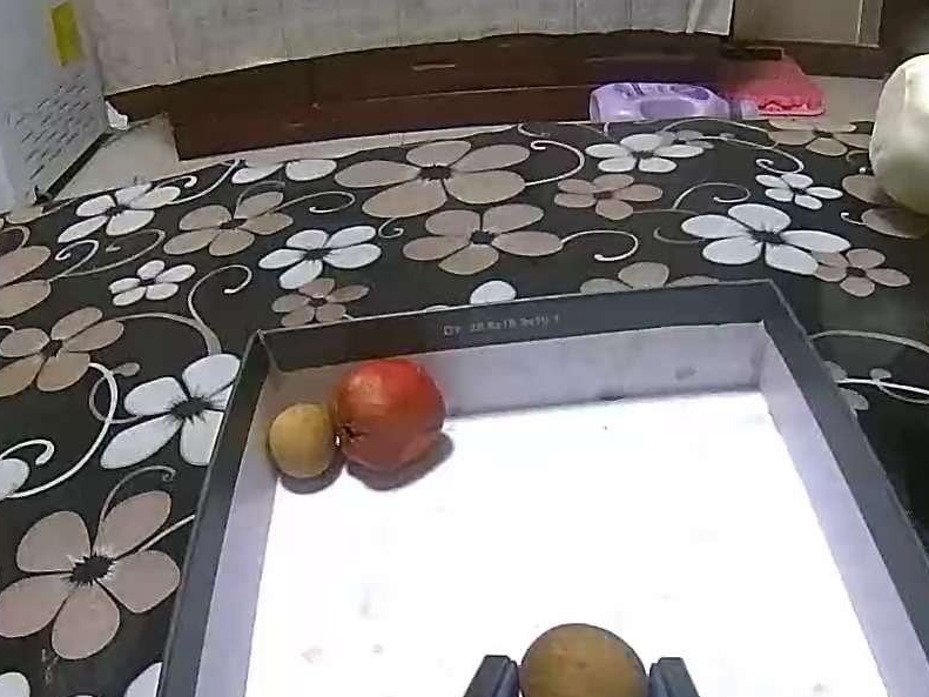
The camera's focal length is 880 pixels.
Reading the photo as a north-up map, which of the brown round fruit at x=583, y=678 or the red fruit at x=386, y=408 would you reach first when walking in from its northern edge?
the red fruit
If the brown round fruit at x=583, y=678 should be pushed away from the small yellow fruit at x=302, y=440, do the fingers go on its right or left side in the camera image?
left
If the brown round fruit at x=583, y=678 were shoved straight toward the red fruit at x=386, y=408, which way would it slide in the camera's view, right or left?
left
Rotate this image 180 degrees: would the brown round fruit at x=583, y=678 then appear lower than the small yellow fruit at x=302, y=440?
no
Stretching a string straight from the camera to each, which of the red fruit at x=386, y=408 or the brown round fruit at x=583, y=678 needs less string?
the brown round fruit
